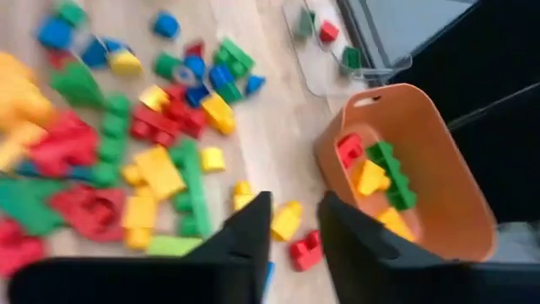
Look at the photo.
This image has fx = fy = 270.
Suppose the small blue block at pixel x=55, y=37 and the red block at pixel x=306, y=248 swapped positions. From the camera's view, which side of the red block at pixel x=306, y=248 would the small blue block at pixel x=55, y=37 sit on, left or right?
Answer:
right
From the camera's view, is it untrue that the small blue block at pixel x=55, y=37 is not to the left of the red block at pixel x=306, y=248?
Answer:
yes
If the photo is cropped starting at the lower edge, would the red block at pixel x=306, y=248 be removed before the small blue block at pixel x=55, y=37?
Answer:
yes
